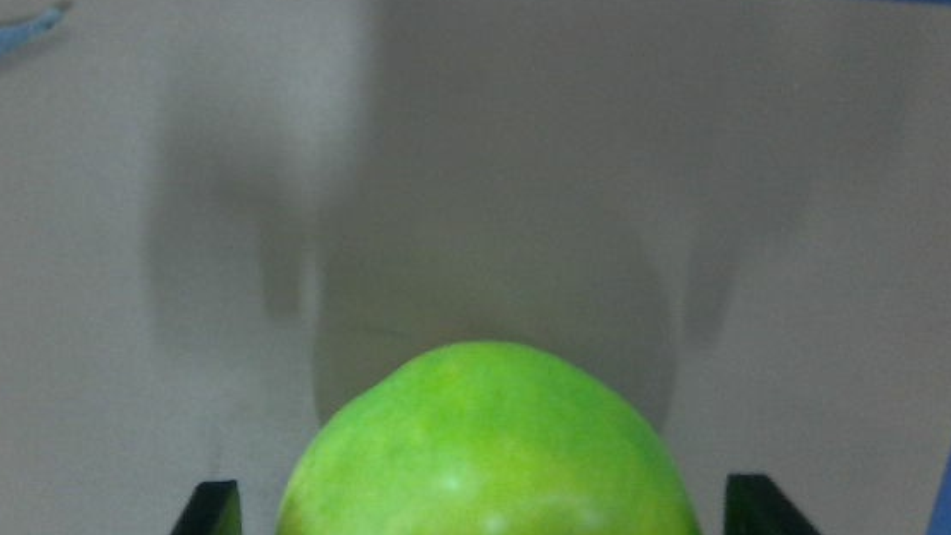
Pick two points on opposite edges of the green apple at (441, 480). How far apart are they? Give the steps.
Physical span: about 7.9 cm
Edges: (290, 480), (681, 480)
Span in pixels = 681 - 290 = 391 px
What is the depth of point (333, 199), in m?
0.168
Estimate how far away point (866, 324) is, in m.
0.181
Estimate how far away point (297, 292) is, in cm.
17.4
